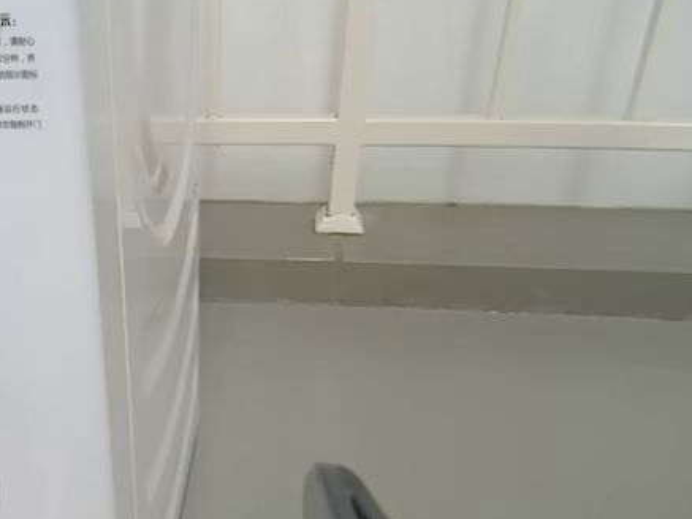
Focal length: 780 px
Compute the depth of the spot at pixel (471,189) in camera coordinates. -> approx. 150 cm
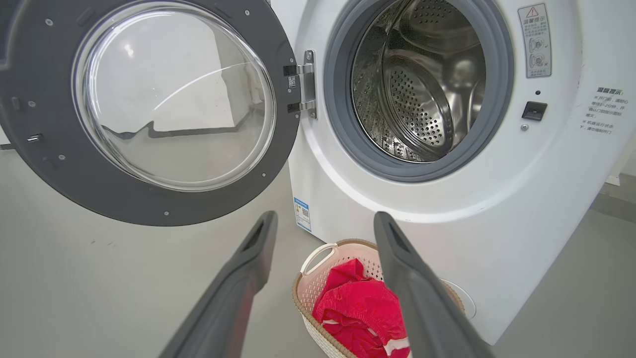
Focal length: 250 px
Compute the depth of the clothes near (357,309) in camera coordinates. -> approx. 47 cm
